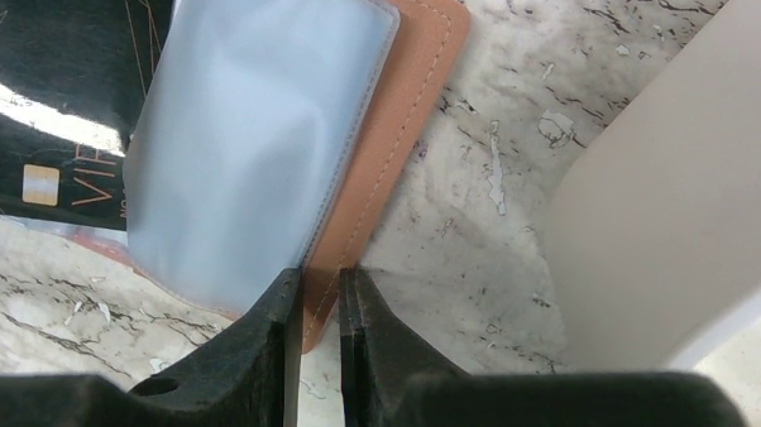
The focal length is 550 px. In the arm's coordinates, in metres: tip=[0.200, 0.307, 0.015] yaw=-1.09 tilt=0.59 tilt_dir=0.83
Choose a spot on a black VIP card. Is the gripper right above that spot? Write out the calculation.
Black VIP card: at (37, 53)
Going straight down, the gripper lands at: (323, 279)
Offset right in the image ≈ -0.067 m
Offset up in the image ≈ 0.060 m
Image right, in the arm's axes = (cos(yaw), sin(yaw)) = (cos(-1.09), sin(-1.09)) = (0.462, -0.887)
Image up, in the arm's axes = (-sin(yaw), cos(yaw)) = (0.887, 0.462)
Move = offset right * image right + offset up * image up = -0.067 * (0.462, -0.887) + 0.060 * (0.887, 0.462) = (0.022, 0.087) m
Goal = tip + move = (0.200, 0.307) + (0.022, 0.087) = (0.222, 0.394) m
Distance to move = sqrt(0.022^2 + 0.087^2) = 0.090 m
Lined up (within 0.02 m)? 0.090 >= 0.02, so no
